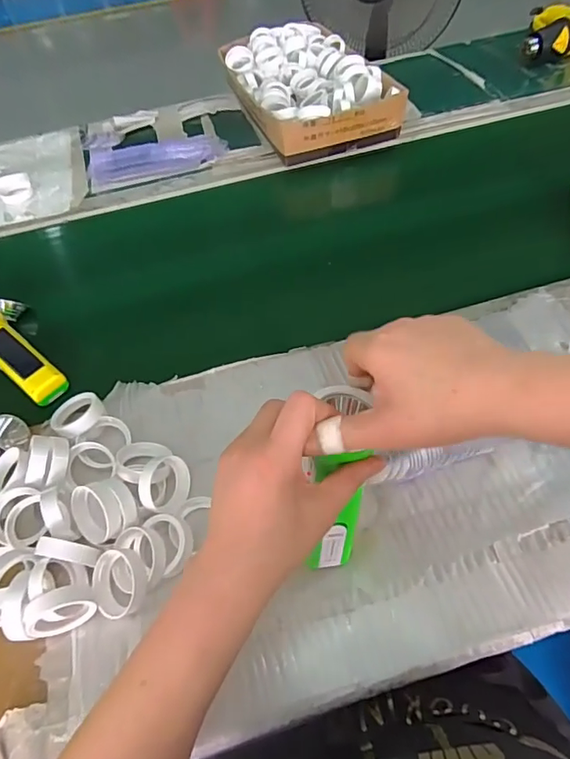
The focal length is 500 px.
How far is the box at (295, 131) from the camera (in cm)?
83.9
